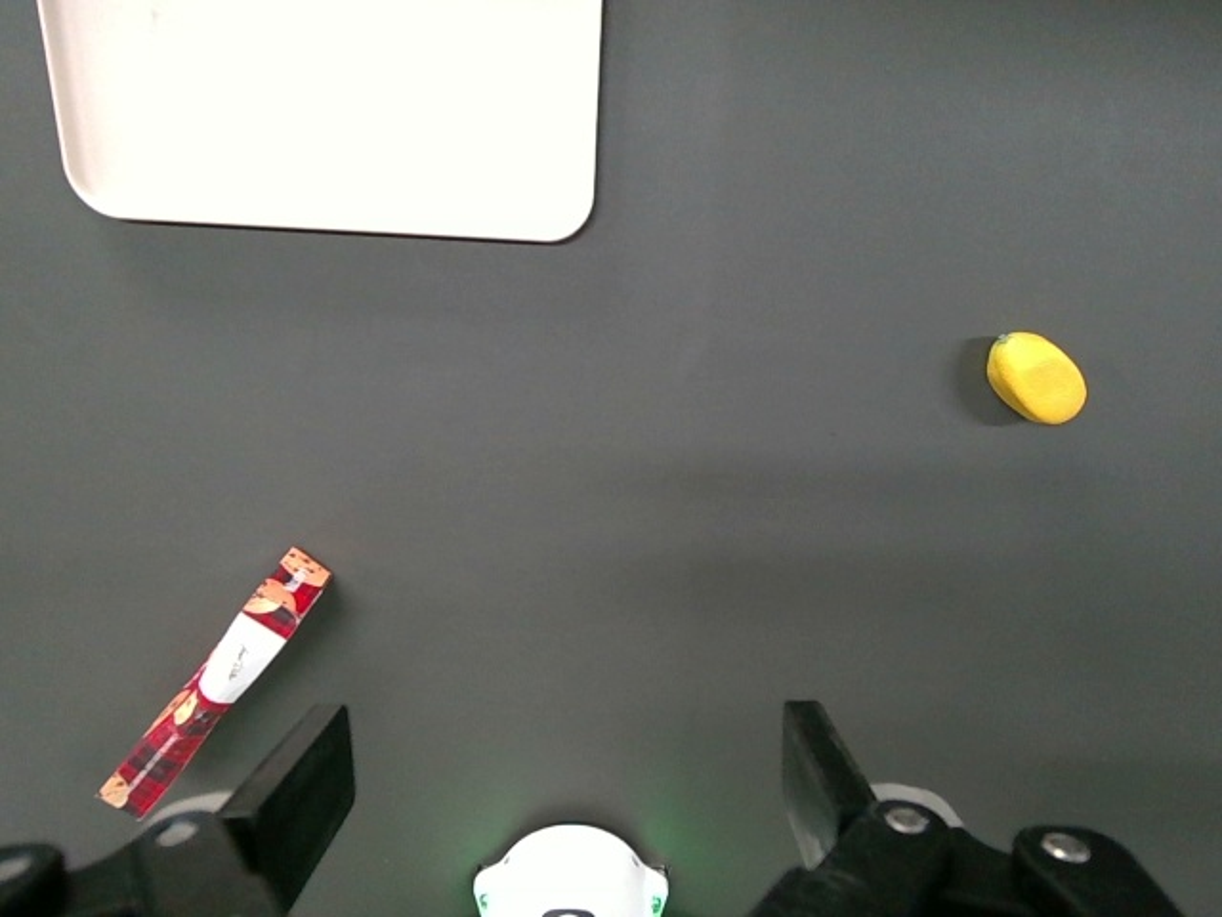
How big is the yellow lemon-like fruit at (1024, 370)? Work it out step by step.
True size ≈ 8.5 cm
Edge pixels: (989, 343), (1080, 414)
Apparent size = sqrt((1080 - 989)^2 + (414 - 343)^2) = 115 px
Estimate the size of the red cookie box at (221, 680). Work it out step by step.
True size ≈ 24.5 cm
Edge pixels: (122, 807), (315, 561)
Apparent size = sqrt((315 - 122)^2 + (807 - 561)^2) = 313 px
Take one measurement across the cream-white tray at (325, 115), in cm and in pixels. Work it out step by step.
True size ≈ 37.9 cm
Edge pixels: (56, 122), (596, 122)
Apparent size = 596 - 56 = 540 px
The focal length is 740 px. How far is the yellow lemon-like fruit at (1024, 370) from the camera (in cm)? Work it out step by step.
Distance from the camera = focal length * true size / apparent size = 740 * 8.5 / 115 = 54.7 cm
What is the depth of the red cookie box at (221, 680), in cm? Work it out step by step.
Distance from the camera = focal length * true size / apparent size = 740 * 24.5 / 313 = 57.9 cm
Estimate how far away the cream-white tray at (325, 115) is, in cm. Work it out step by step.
Distance from the camera = focal length * true size / apparent size = 740 * 37.9 / 540 = 51.9 cm
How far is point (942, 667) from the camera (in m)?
0.654
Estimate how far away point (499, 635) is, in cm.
64.7
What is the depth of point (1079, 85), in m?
0.536
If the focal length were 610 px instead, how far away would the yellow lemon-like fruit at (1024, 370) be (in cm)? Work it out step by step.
Distance from the camera = focal length * true size / apparent size = 610 * 8.5 / 115 = 45.1 cm
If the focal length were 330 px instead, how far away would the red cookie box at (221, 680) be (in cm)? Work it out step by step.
Distance from the camera = focal length * true size / apparent size = 330 * 24.5 / 313 = 25.8 cm
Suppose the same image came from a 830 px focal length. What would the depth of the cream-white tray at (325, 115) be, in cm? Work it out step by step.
Distance from the camera = focal length * true size / apparent size = 830 * 37.9 / 540 = 58.3 cm
